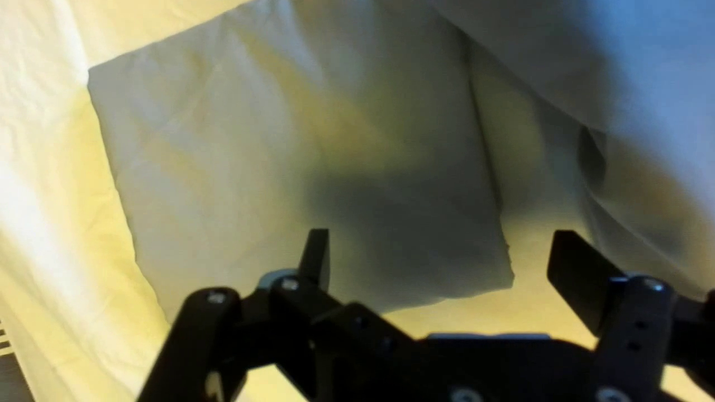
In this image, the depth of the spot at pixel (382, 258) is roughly 231 millimetres.
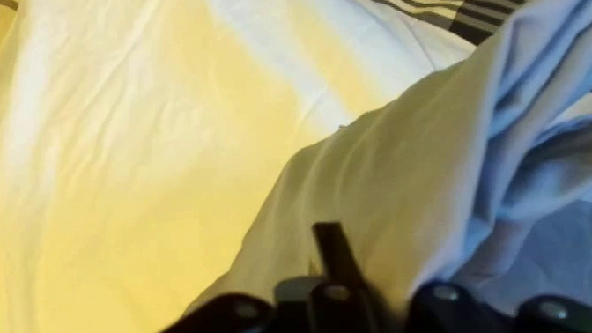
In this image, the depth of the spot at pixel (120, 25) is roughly 527 millimetres.
